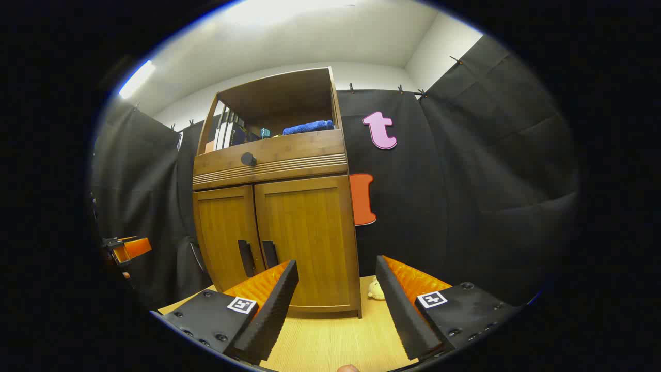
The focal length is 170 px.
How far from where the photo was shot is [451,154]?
843 mm

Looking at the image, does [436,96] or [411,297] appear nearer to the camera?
[411,297]

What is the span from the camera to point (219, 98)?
2.039ft

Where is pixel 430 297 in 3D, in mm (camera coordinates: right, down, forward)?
(54, 67, 61)

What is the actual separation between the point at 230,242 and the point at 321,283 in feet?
1.075

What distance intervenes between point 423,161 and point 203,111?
2016 mm

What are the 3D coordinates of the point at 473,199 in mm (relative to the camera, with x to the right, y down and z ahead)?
(794, 62, 679)

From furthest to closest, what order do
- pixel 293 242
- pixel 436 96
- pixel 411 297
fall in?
pixel 436 96
pixel 293 242
pixel 411 297

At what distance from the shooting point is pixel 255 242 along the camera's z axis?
1.465ft

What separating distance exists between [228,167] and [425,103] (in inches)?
55.90

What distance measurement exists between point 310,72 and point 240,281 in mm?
1056

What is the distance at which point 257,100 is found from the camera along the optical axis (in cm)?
72.9

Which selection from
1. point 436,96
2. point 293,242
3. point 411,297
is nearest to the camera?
point 411,297

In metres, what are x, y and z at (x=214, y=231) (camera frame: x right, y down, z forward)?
(-0.404, 0.161, 0.440)

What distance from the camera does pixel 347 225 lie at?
44.5 centimetres

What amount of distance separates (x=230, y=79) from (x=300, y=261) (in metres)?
2.527

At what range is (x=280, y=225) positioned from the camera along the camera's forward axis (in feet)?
1.475

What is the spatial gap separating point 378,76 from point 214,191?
2206 mm

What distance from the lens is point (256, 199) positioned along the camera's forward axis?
45.6cm

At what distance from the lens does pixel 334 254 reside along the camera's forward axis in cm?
43.9

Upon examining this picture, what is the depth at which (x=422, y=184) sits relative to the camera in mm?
929

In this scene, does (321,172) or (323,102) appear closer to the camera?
(321,172)
